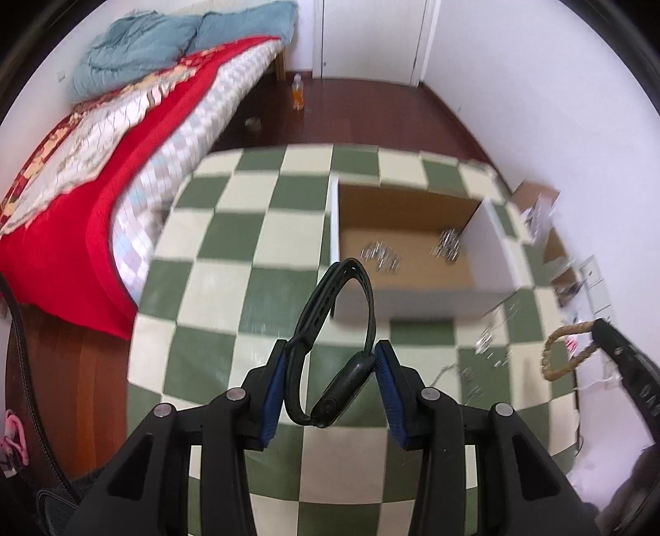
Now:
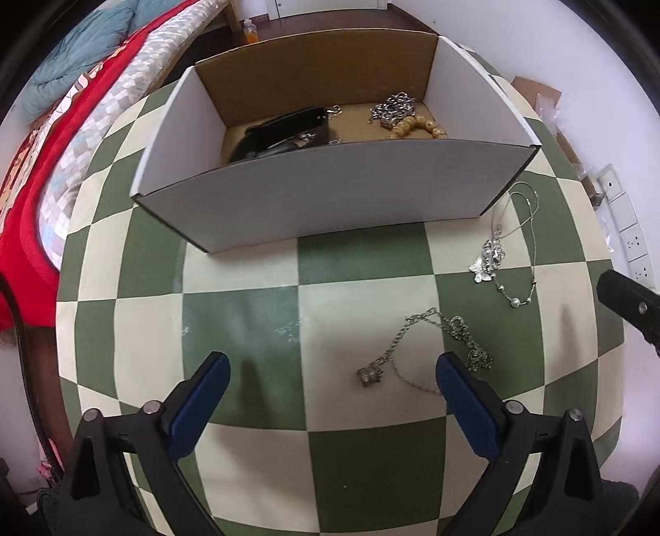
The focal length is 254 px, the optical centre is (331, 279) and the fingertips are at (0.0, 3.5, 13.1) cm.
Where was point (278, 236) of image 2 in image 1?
[381, 317]
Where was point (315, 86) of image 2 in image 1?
[400, 215]
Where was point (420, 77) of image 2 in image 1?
[462, 220]
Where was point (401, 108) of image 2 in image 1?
[454, 248]
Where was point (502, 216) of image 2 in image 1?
[495, 316]
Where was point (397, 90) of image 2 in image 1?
[448, 225]
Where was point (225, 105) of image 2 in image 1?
[344, 213]
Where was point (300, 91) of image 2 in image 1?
[393, 218]
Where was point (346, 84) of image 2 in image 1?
[417, 217]
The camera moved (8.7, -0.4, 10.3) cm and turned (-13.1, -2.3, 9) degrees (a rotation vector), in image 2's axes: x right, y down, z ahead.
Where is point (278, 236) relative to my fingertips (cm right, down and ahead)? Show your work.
Match in image 1: (381, 317)
Lens distortion: small
Without the rotation = (381, 317) rotated by (13.1, 2.3, -9) degrees = (392, 250)
Disparity in x = 392 − 278 = 114 px
Pixels from centre = 392 − 331 = 61 px
Depth = (focal length × move right − pixels from centre × move ahead) / disparity = (254 × 8.7 − 61 × 10.3) / 114 = (2209.8 − 628.3) / 114 = 1581.5 / 114 = 13.9 cm
Right of the camera ≈ -3.0 cm
Down from the camera ≈ -2.5 cm
Offset = (right, down, depth) − fingertips = (-3.0, -2.5, 13.9) − (0.0, 3.5, 13.1) = (-3.0, -6.0, 0.8) cm
Between the fingers? no
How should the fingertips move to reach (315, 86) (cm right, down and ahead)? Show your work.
Match in image 1: (400, 215)
Lens distortion: too large to triangulate
Depth ≈ 14.6 cm
Right of the camera ≈ -1.2 cm
Down from the camera ≈ -14.2 cm
Offset = (right, down, depth) − fingertips = (-1.2, -14.2, 14.6) − (0.0, 3.5, 13.1) = (-1.2, -17.7, 1.5) cm
Between the fingers? no
